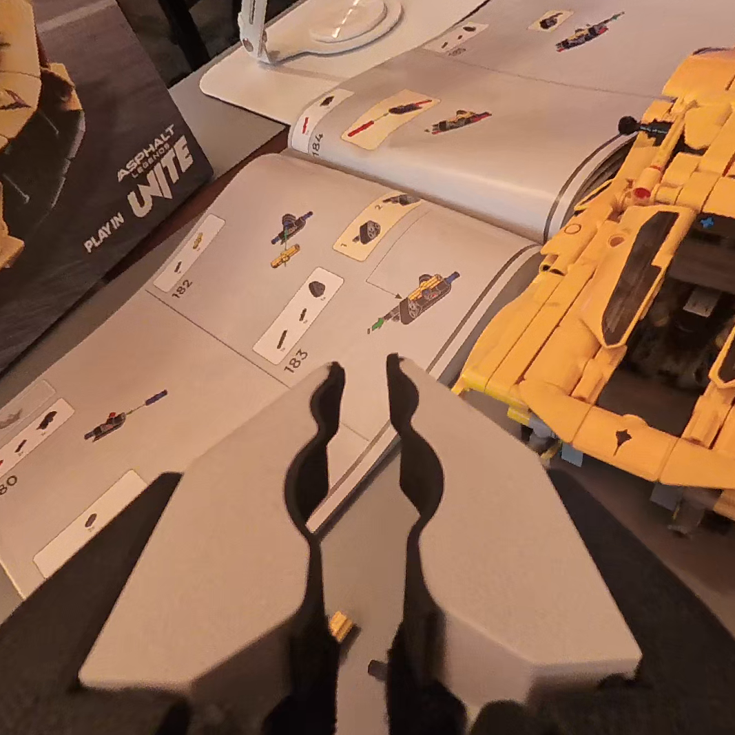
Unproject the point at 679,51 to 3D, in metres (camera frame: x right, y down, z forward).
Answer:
(0.182, -0.181, 0.342)

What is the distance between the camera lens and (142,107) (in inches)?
13.32

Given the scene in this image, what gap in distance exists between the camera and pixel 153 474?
247 mm

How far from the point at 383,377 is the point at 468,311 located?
46 mm

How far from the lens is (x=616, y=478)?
19.8 centimetres

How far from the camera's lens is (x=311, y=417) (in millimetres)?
108

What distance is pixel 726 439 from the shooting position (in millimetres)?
146

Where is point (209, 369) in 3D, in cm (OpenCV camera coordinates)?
(-7.9, 0.3, 27.7)

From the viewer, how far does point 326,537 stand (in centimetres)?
21.2

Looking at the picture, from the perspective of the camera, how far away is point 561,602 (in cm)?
7.0

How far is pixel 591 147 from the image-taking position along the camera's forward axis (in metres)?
0.268

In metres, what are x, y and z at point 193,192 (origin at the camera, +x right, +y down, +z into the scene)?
(-0.118, -0.114, 0.387)

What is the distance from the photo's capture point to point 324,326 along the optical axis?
0.267m
